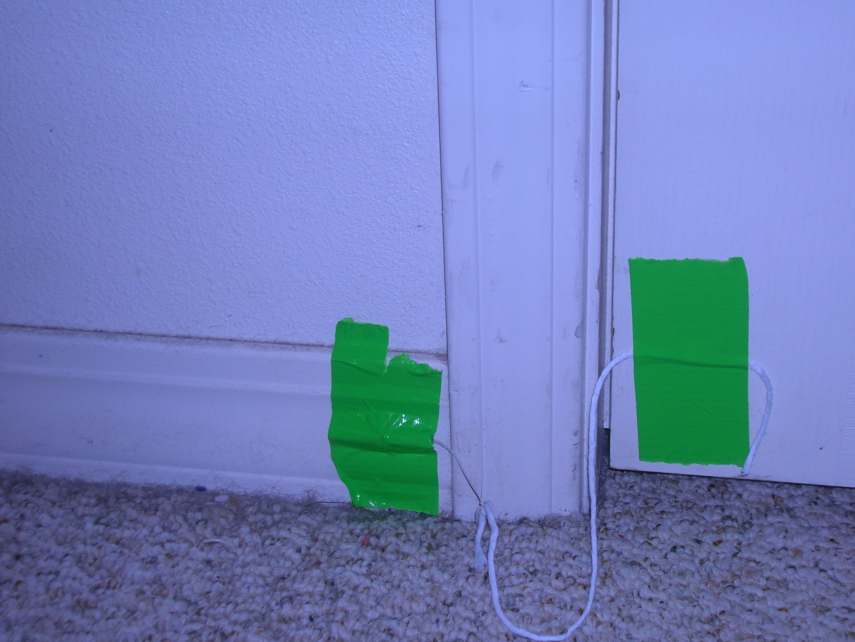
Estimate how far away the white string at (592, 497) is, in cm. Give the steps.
Edge pixels: (492, 605), (755, 362)
Actual size ≈ 14.6 cm
Apparent size = sqrt((755 - 492)^2 + (605 - 362)^2) = 358 px
Focal length ≈ 1660 px
Distance from the camera = focal length * actual size / apparent size = 1660 * 14.6 / 358 = 67.7 cm
